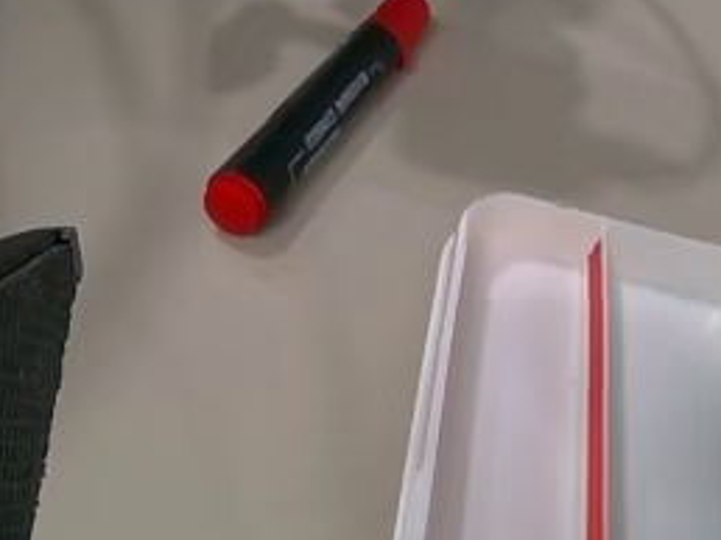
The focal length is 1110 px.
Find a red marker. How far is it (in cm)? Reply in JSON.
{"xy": [294, 138], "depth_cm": 29.4}
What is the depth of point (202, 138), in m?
0.308
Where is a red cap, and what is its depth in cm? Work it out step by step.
Pixel: (238, 205)
Edge pixels: (210, 180), (258, 227)
Apparent size = sqrt((258 - 210)^2 + (227 - 180)^2) = 67 px
Real size: about 1.7 cm
Depth = focal length * real size / apparent size = 1110 * 1.7 / 67 = 28.2 cm
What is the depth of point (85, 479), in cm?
22.1
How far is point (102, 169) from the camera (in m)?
0.292
